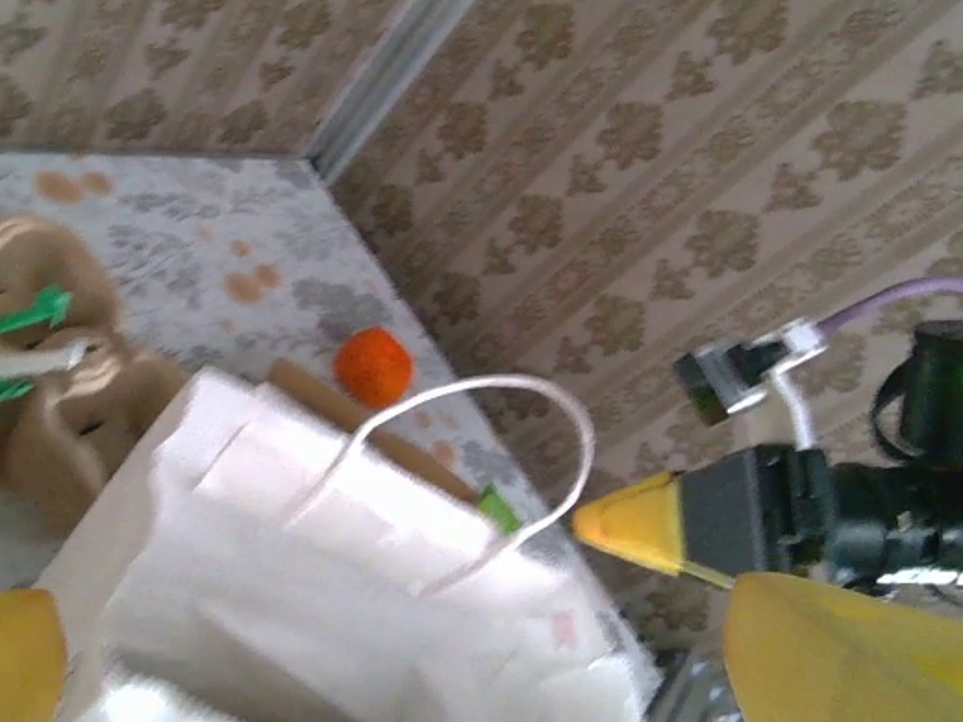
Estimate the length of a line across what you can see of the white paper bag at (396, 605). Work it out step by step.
True size ≈ 21.8 cm
Edges: (79, 529), (625, 660)
Size in the image = √((625 − 79)² + (660 − 529)²) = 561 px
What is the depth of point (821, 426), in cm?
66.6
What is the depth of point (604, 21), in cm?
71.2
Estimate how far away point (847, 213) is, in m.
0.621
